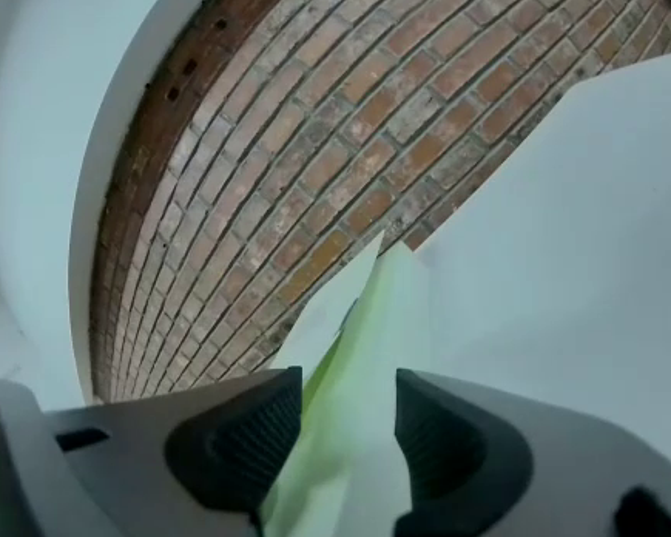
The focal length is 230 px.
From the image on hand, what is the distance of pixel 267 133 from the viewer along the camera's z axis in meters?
0.424

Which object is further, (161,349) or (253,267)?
(161,349)

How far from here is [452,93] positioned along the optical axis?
1.114 ft

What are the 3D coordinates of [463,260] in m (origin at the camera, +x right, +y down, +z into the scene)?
(0.167, -0.010, 0.280)

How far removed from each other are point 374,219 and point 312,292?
221 mm

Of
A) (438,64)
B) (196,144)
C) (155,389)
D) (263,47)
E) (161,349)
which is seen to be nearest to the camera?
(438,64)

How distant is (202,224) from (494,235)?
0.597 metres

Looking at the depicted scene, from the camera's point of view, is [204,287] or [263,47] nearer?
[263,47]

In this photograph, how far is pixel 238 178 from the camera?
18.49 inches

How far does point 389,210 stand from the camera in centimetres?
44.6

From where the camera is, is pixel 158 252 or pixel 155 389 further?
pixel 155 389

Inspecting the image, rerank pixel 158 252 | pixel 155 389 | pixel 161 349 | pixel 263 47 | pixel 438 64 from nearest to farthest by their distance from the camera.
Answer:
pixel 438 64 → pixel 263 47 → pixel 158 252 → pixel 161 349 → pixel 155 389

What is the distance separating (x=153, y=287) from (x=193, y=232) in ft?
0.960

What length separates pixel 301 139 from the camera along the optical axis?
42.0cm

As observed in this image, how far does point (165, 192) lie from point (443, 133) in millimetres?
661

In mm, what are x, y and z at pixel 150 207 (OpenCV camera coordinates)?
(-512, -163, 536)

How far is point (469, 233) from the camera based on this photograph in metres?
0.295

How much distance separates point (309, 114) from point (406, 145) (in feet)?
0.648

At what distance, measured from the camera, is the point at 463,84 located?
0.328 m

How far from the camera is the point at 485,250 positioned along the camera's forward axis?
0.255 metres

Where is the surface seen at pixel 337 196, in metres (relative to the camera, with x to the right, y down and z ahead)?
(0.003, -0.144, 0.452)

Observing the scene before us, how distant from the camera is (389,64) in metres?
0.338

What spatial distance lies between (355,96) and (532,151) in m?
0.321
